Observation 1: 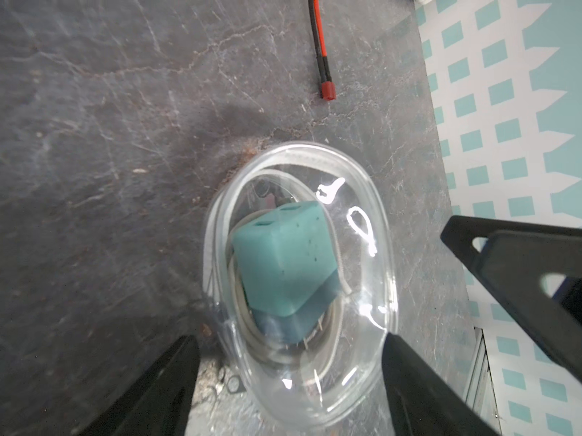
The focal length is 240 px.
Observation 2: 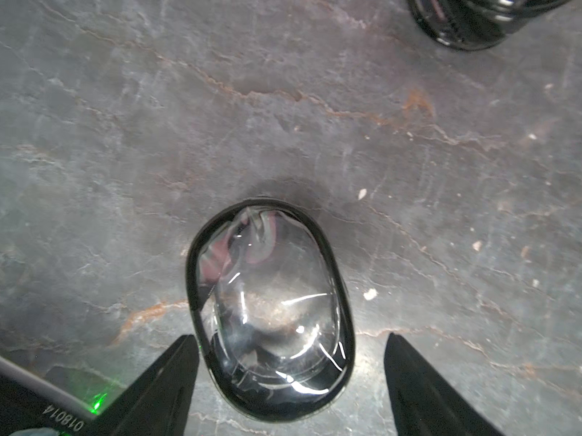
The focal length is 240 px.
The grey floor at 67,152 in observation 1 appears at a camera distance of 8.1 cm.
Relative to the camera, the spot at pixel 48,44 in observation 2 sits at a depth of 13.1 cm.
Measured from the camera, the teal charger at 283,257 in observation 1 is 9.3 cm away.
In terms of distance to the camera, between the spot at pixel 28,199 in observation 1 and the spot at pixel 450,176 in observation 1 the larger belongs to the spot at pixel 450,176 in observation 1.
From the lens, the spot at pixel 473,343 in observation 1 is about 43.2 cm away.
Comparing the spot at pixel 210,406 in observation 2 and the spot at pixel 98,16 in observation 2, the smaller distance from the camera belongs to the spot at pixel 98,16 in observation 2.
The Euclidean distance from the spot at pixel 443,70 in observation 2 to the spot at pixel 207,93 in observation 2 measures 13.7 cm.
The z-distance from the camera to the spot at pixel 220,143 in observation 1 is 12.3 cm.
